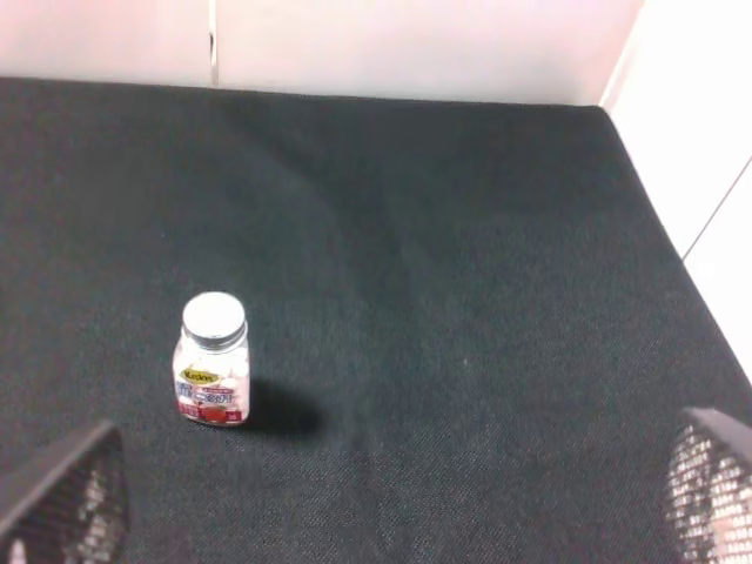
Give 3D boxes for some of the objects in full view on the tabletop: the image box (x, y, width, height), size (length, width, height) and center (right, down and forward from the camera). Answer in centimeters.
small white bottle: [173, 291, 77, 136], [3.9, 3.1, 8.3], [-8.9, 4.7, 39.0] cm

